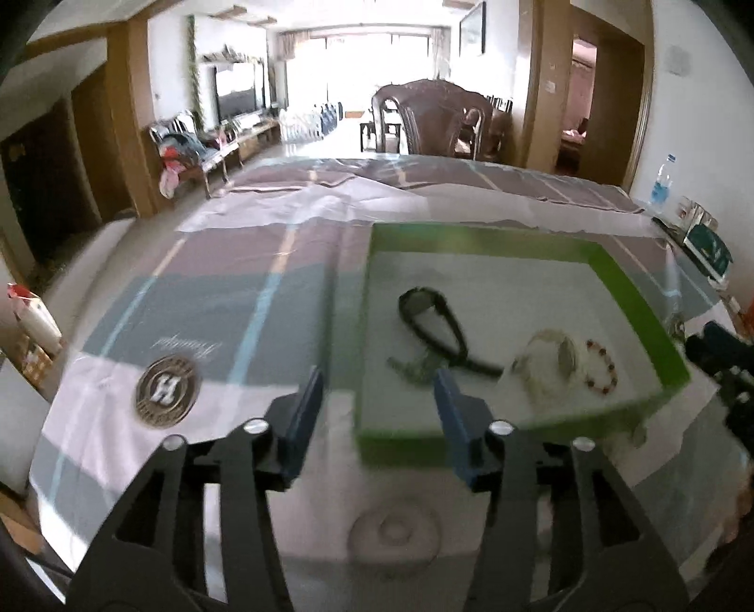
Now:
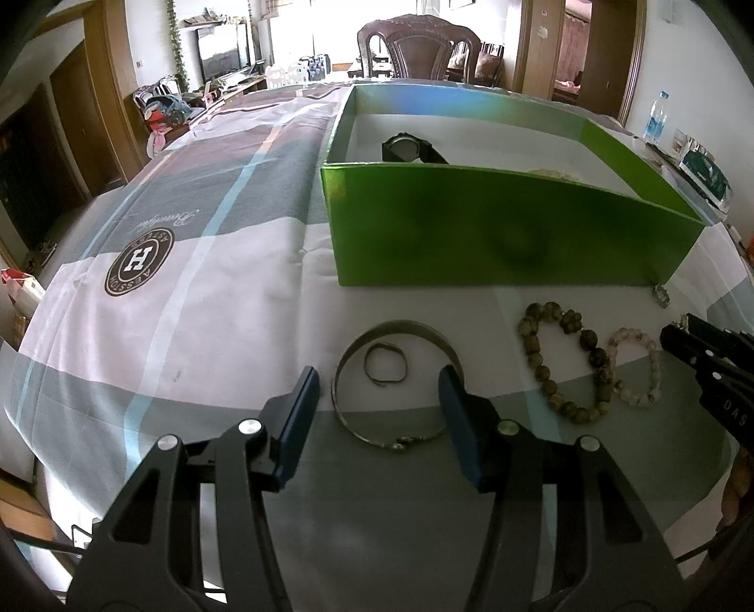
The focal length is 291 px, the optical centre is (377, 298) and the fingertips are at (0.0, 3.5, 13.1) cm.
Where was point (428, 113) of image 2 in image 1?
[441, 251]
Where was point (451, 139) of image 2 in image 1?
[463, 274]
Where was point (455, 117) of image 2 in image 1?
[468, 254]
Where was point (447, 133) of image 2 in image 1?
[460, 269]
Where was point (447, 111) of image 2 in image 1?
[460, 249]
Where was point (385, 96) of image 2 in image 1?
[401, 236]
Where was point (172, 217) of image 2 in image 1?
[193, 345]
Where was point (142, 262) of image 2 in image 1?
[170, 395]
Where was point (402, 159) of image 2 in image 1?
[417, 311]
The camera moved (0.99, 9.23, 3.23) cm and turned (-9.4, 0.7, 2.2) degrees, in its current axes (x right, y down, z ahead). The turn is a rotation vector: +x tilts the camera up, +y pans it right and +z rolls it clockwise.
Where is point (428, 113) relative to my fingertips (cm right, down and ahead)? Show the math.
In image 1: (441, 251)
Lens distortion: too large to triangulate
Estimated depth ≈ 25.2 cm
Right of the camera ≈ 5.2 cm
Down from the camera ≈ -19.1 cm
Offset = (right, down, depth) - fingertips = (5.2, -19.1, 25.2) - (0.0, 3.5, 13.1) = (5.2, -22.6, 12.1) cm
Between the fingers? no
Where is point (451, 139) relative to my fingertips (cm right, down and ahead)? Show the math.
In image 1: (463, 274)
Lens distortion: too large to triangulate
Estimated depth ≈ 27.3 cm
Right of the camera ≈ 7.9 cm
Down from the camera ≈ -17.2 cm
Offset = (right, down, depth) - fingertips = (7.9, -17.2, 27.3) - (0.0, 3.5, 13.1) = (7.9, -20.7, 14.2) cm
Between the fingers? no
